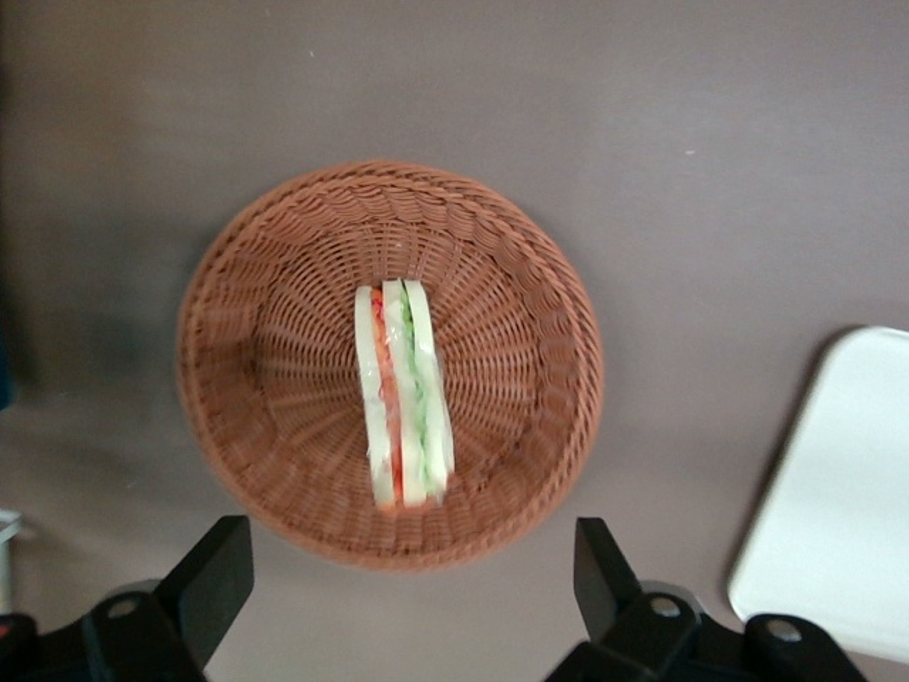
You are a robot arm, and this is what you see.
- To end up at the basket at (227,368), should the tray at (838,513) be nudged left or right?
- Left.
- Getting the basket at (227,368) to the sandwich at (404,412) means moving it which way on screen, right or left?
- Right.
- The basket at (227,368) remains still. In the picture, must the tray at (838,513) travel down or up to get to it?
- Up.
